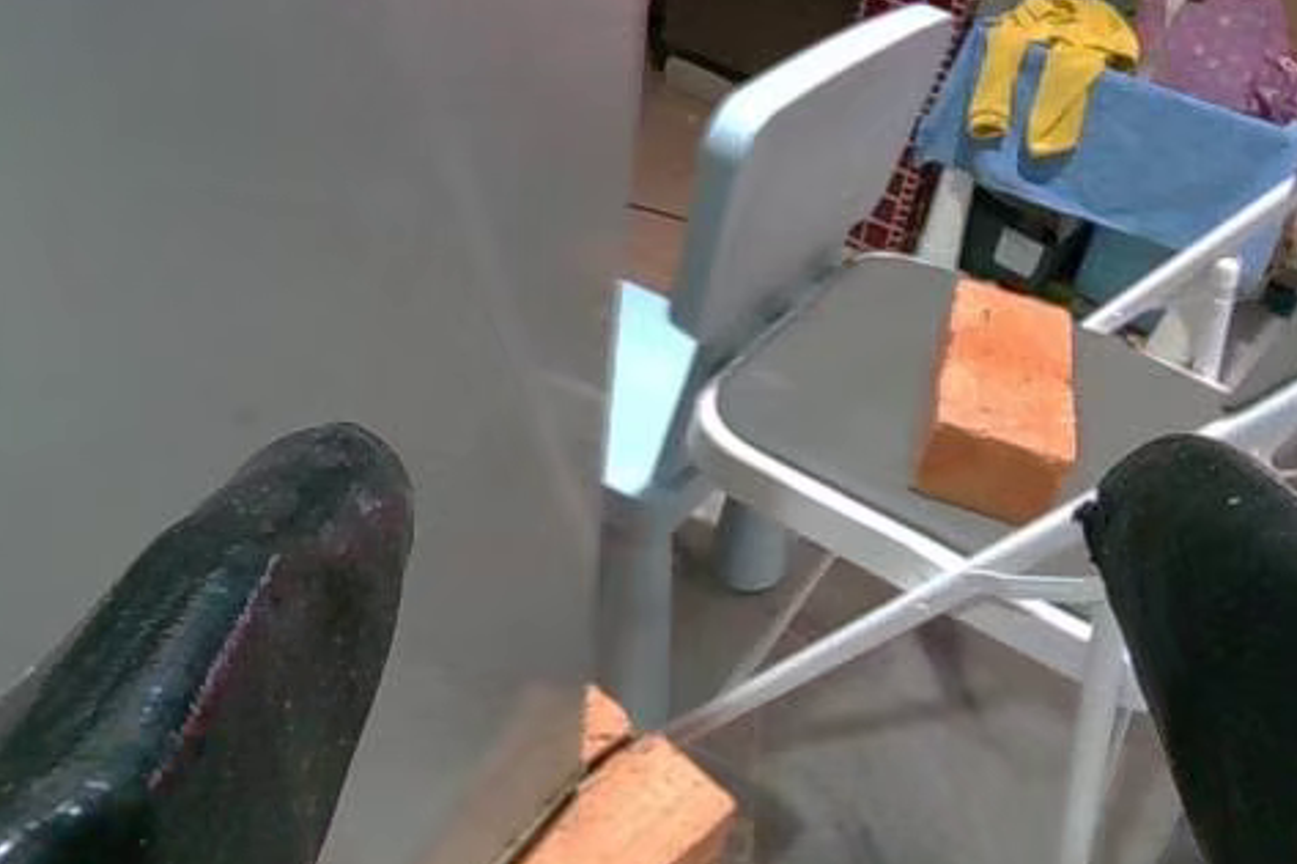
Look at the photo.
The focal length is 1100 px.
The single orange brick near [999, 396] is approximately 10 centimeters in width.
From the single orange brick near [999, 396] to the white chair near [889, 374] it is 11 centimeters.
The distance from the camera to the single orange brick near [999, 396] comes out to 76 centimeters.
As far as I can tell, the white chair near [889, 374] is 85 centimeters from the camera.
